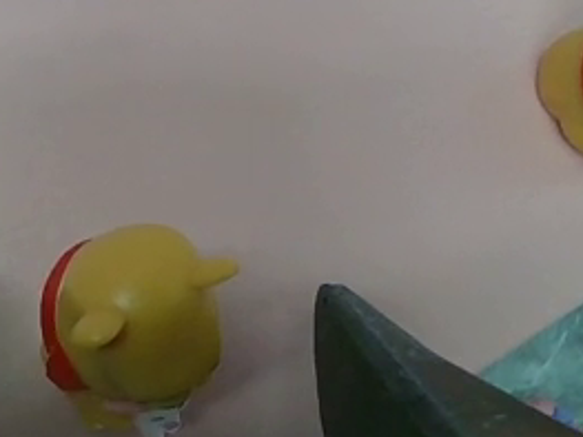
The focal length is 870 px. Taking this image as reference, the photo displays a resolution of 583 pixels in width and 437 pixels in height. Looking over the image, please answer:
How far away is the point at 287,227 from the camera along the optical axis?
0.172 metres

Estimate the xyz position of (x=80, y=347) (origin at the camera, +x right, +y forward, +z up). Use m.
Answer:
(-0.028, 0.115, -0.017)

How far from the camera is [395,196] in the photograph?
181 millimetres

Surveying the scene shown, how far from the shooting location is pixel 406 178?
0.183 m

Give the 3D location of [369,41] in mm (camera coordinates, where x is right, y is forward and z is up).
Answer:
(16, 186, 37)

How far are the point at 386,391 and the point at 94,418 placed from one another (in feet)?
0.222

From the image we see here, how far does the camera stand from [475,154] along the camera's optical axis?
190mm

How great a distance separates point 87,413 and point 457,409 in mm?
79

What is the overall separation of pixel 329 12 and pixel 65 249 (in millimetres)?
75

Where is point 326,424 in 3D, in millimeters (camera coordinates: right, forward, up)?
(5, 141, -33)

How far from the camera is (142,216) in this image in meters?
0.162

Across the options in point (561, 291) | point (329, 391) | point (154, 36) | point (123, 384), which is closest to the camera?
point (123, 384)

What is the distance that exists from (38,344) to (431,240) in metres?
0.081

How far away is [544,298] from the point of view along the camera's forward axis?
0.189m

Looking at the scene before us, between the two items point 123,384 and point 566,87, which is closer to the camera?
point 123,384

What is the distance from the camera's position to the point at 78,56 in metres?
0.163

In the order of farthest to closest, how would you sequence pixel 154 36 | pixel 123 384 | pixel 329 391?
pixel 154 36 → pixel 329 391 → pixel 123 384

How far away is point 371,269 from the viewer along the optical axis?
17.7 cm

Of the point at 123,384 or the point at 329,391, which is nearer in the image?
the point at 123,384

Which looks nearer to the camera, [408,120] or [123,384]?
[123,384]

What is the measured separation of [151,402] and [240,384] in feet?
0.135

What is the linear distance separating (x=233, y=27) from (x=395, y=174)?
0.045 metres

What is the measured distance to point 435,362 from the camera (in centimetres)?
10.9
